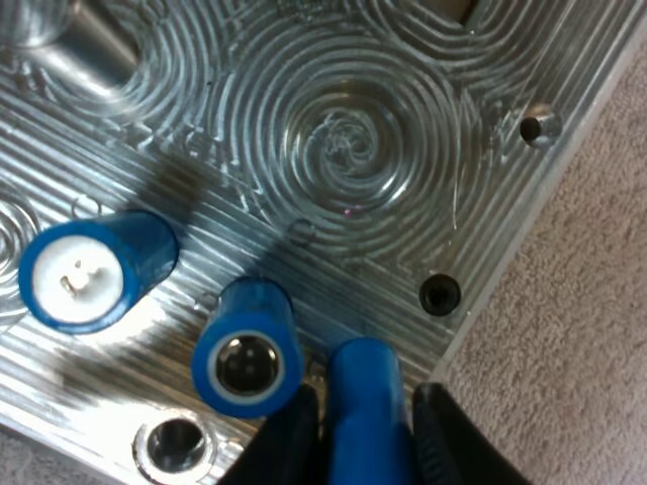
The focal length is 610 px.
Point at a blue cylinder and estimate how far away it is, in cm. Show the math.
Position in the image: (88, 268)
Endpoints: (90, 220), (109, 324)
Span in the image = sqrt((109 - 90)^2 + (324 - 220)^2) = 106 px
Real span: about 1.7 cm
Depth = focal length * real span / span in the image = 610 * 1.7 / 106 = 9.8 cm
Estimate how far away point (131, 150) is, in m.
0.139
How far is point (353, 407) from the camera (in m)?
0.107
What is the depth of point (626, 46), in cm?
15.3
